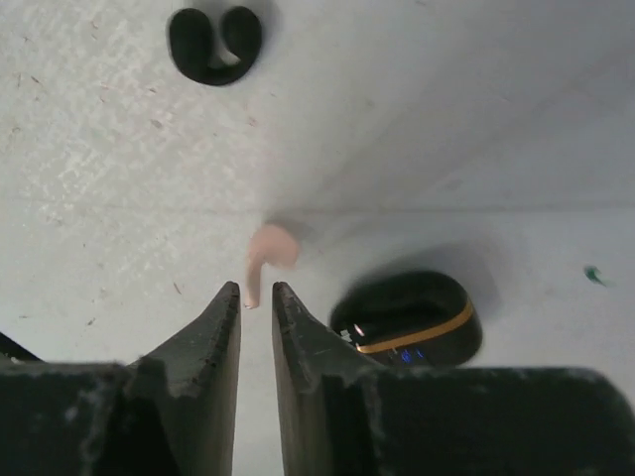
Operator: How far from the tips of my gripper is the black clip-shaped earbud? [inches] Round it. Use a full sentence.
Robot: The distance separating the black clip-shaped earbud from the fingertips is 3 inches.
